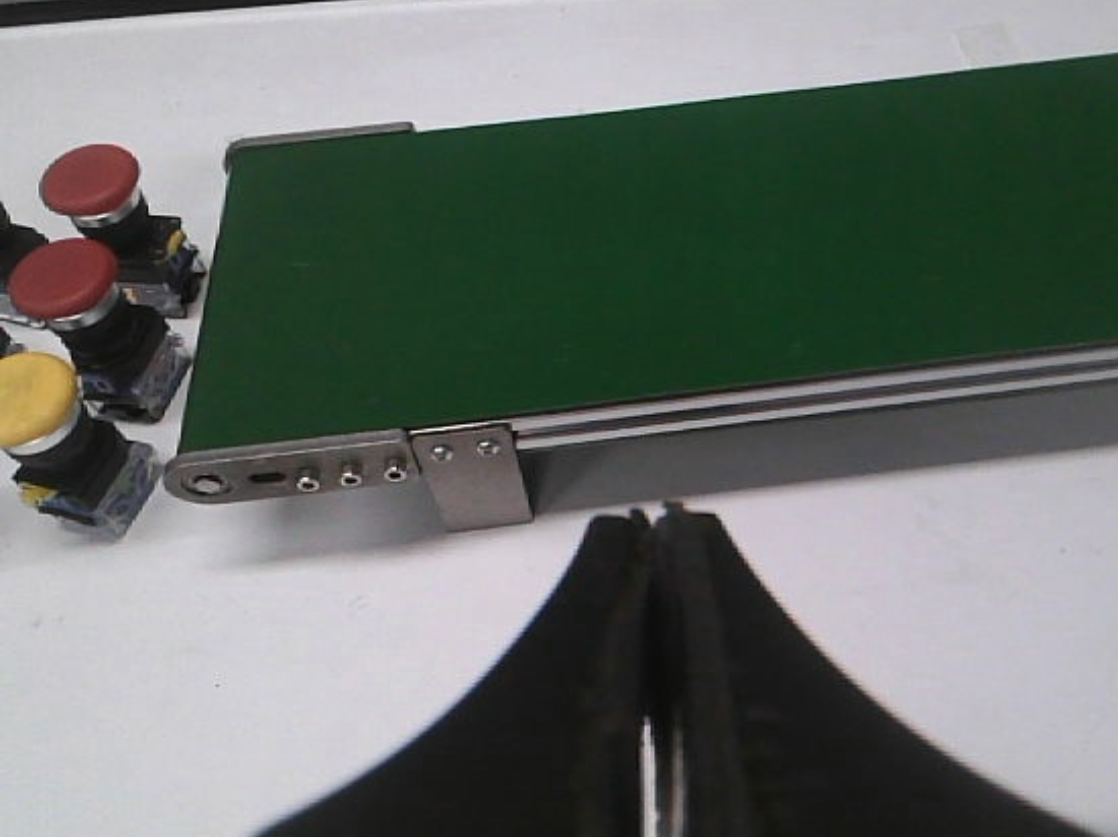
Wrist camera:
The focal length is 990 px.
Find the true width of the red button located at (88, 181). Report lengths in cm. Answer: 3.7 cm
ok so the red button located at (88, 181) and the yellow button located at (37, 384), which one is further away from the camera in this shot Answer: the red button
